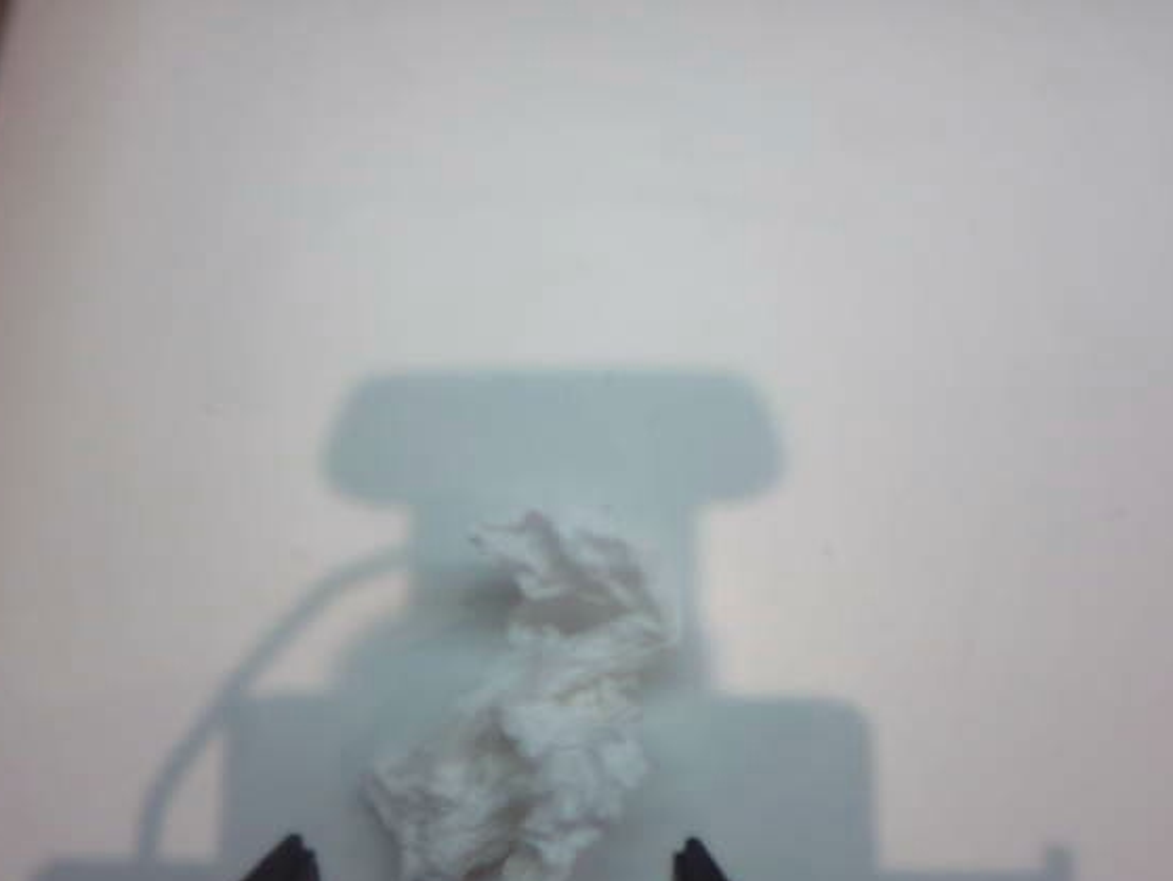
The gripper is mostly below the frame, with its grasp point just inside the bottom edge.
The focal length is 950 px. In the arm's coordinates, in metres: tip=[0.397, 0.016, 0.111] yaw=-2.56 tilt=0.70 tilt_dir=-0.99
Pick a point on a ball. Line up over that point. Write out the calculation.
Ball: at (537, 726)
Where the gripper would land: (539, 774)
Error right in the image ~ 0.000 m
Error up in the image ~ 0.009 m
Image right, in the arm's axes = (cos(yaw), sin(yaw)) = (cos(-2.56), sin(-2.56)) = (-0.836, -0.549)
Image up, in the arm's axes = (-sin(yaw), cos(yaw)) = (0.549, -0.836)
Move = error right * image right + error up * image up = 0.000 * (-0.836, -0.549) + 0.009 * (0.549, -0.836) = (0.005, -0.008) m
Target = tip + move = (0.397, 0.016) + (0.005, -0.008) = (0.402, 0.008) m
Length of the move = sqrt(0.005**2 + (-0.008)**2) = 0.009 m
Lined up before moving (within 0.02 m)? 0.009 < 0.02, so yes
